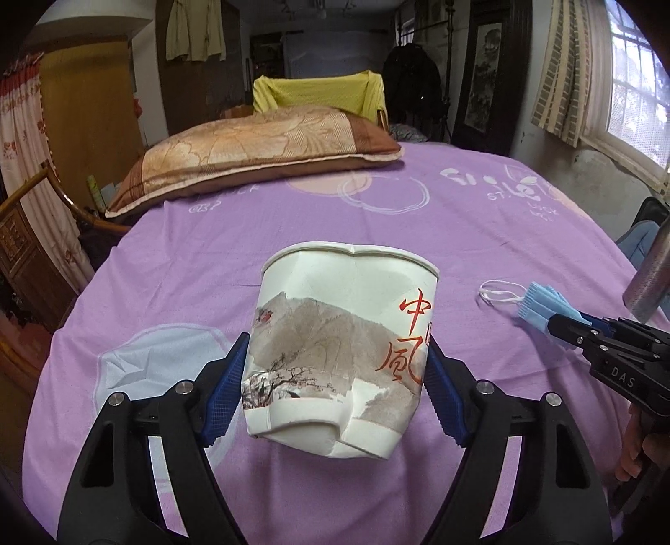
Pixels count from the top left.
The spot at pixel (351, 48) sits 3355 millimeters from the camera.
The straight-line distance between the crumpled paper cup at (336, 334) and the brown pillow at (251, 150) is 413 millimeters.
The camera is separated from the crumpled paper cup at (336, 334) by 98 millimeters.
Taking the spot at pixel (405, 418) as the reference, the spot at pixel (545, 177) is farther away by 1040 millimeters.
The actual distance between the spot at pixel (283, 246) and the spot at pixel (253, 400) is close to 222 millimeters.
